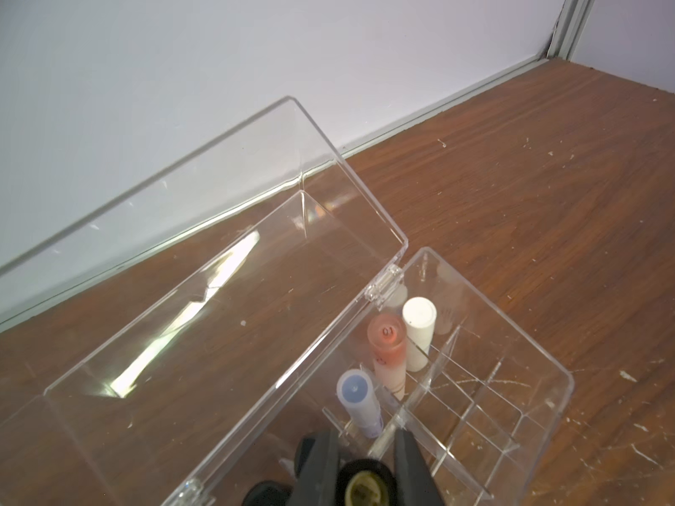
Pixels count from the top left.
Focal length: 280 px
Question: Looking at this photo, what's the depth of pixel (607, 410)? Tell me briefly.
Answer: The distance between the lens and pixel (607, 410) is 165 mm.

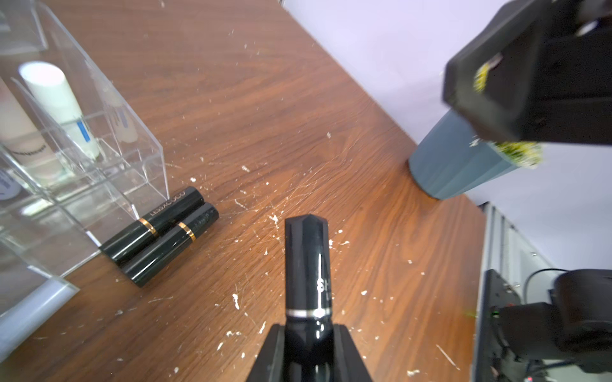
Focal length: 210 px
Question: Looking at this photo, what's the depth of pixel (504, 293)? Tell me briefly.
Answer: The distance between the lens and pixel (504, 293) is 358 mm.

